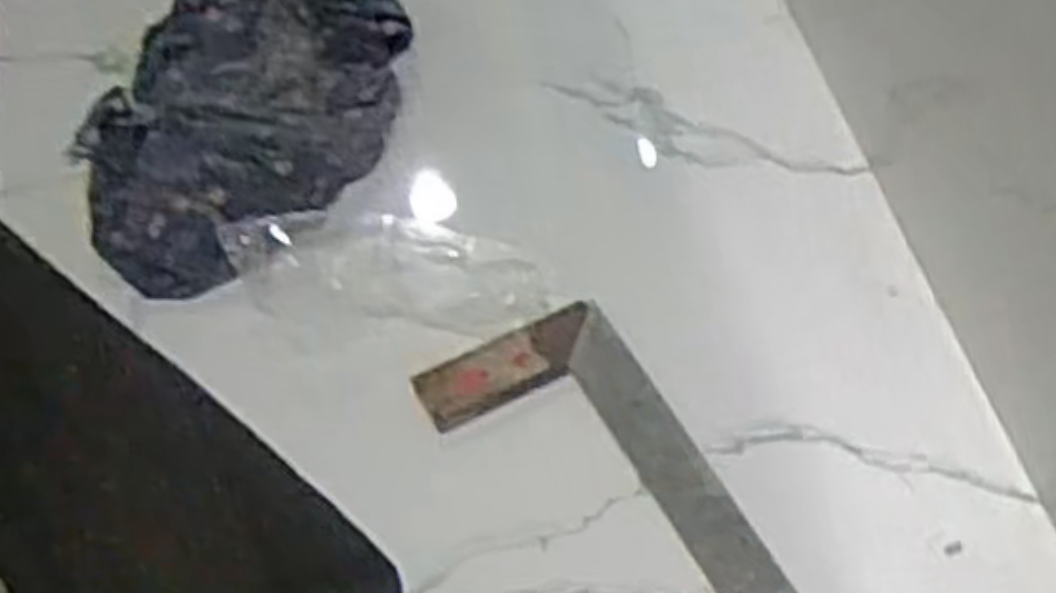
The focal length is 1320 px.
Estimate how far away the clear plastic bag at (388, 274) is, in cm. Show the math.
Edges: (227, 253), (550, 289)
Real span ≈ 21.3 cm
Span in pixels = √((550 − 227)² + (289 − 253)²) = 325 px
Depth = focal length × real span ÷ span in pixels = 1320 × 21.3 ÷ 325 = 86.5 cm
